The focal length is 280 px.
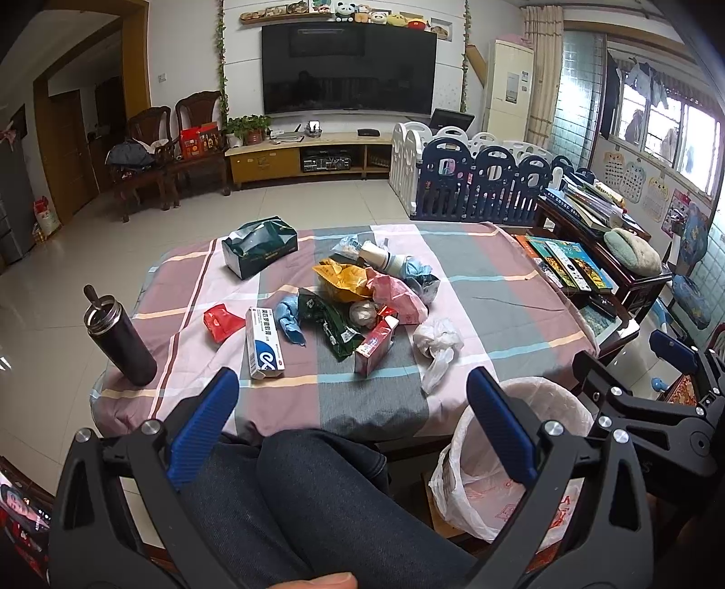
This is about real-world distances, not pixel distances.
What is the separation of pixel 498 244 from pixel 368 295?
47.4cm

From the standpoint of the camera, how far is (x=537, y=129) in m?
2.087

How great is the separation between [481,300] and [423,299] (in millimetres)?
141

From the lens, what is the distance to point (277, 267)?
590mm

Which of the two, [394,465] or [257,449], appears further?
[394,465]

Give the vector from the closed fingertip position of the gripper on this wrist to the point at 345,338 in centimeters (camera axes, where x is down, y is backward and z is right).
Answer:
(3.9, -30.0, -0.9)

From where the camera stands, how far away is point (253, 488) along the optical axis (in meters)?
0.226

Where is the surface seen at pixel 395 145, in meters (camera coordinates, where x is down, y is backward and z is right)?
(-1.177, -2.005, 0.359)

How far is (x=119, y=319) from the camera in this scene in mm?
296

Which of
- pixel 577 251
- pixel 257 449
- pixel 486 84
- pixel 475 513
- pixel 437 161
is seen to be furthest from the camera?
pixel 486 84

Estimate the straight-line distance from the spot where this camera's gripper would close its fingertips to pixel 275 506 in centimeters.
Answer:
21.1

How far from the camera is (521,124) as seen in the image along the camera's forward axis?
2.036m

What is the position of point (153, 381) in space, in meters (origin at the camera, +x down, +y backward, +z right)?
(0.151, -0.363, -0.330)

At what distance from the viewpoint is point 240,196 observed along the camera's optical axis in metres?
2.176

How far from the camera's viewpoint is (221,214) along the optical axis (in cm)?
192.6

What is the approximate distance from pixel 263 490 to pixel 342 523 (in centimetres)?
9.1

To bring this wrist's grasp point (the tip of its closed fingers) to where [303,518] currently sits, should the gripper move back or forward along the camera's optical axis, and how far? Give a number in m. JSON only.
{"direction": "forward", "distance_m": 0.064}

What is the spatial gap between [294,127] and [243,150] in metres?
0.619

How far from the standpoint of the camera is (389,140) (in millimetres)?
2178

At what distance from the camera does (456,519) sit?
0.238 m

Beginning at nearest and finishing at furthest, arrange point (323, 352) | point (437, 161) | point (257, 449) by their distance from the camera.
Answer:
point (257, 449), point (323, 352), point (437, 161)

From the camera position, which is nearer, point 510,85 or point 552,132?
point 510,85

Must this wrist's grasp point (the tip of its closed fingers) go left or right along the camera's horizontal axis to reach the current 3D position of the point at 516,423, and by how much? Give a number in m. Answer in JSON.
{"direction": "right", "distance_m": 0.055}

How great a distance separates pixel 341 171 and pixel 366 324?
2194 mm

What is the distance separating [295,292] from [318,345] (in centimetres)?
13.6

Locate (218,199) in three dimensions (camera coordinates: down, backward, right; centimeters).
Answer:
(-81.6, -216.8, -117.0)

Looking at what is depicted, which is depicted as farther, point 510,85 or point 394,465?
point 510,85
